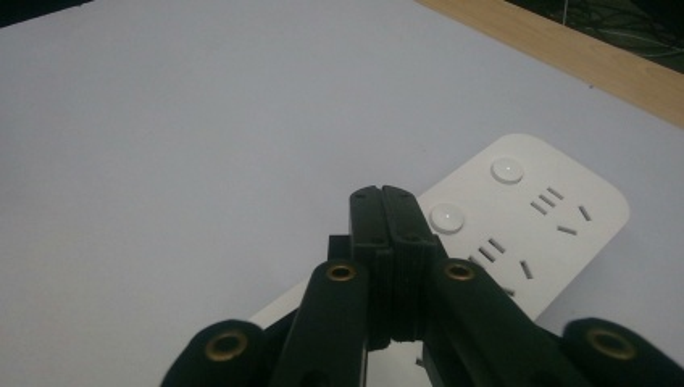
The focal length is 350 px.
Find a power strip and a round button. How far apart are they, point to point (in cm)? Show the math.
Power strip: at (523, 212), depth: about 15.7 cm
Round button: at (447, 218), depth: about 15.5 cm
Offset across the image: about 3.5 cm
Depth offset = 15.7 - 15.5 = 0.2 cm
Distance = sqrt(offset across the image^2 + depth offset^2) = sqrt(3.5^2 + 0.2^2) = 3.5 cm
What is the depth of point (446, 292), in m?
0.065
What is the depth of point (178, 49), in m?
0.304
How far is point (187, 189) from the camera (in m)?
0.212
